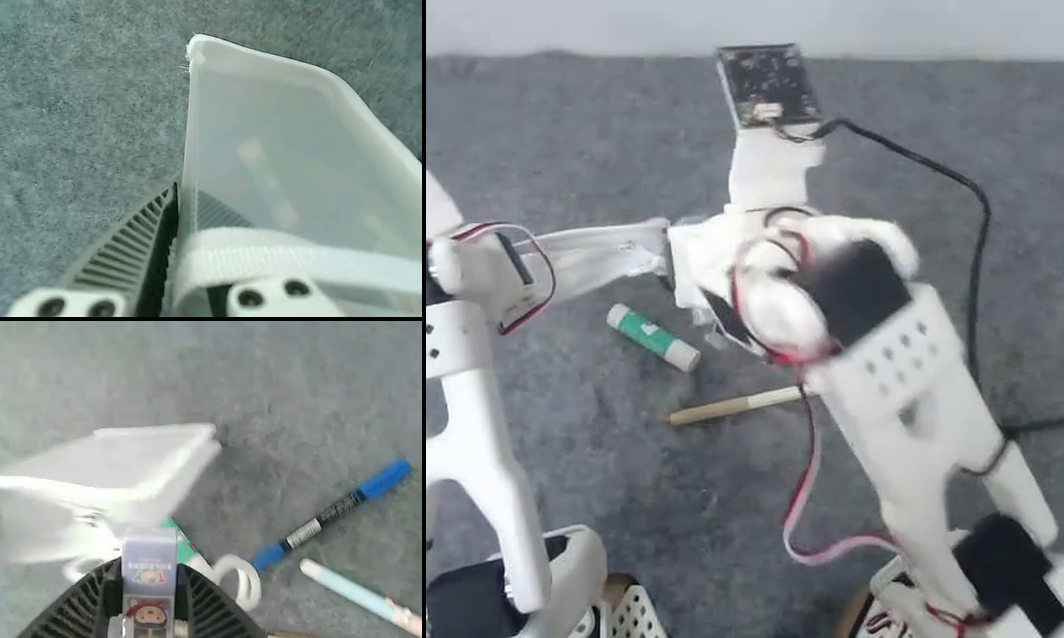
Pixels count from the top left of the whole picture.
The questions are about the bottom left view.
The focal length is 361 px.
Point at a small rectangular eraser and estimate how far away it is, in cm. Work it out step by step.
Location: (147, 598)
Edge pixels: (123, 617), (174, 617)
Span in the image = 174 − 123 = 51 px
Physical span ≈ 1.8 cm
Distance = focal length × physical span ÷ span in the image = 361 × 1.8 ÷ 51 = 12.7 cm
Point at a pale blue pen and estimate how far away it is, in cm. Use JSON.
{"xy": [358, 595], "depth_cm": 27.4}
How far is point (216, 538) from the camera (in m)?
0.321
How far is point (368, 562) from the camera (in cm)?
28.2
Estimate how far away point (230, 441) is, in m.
0.340
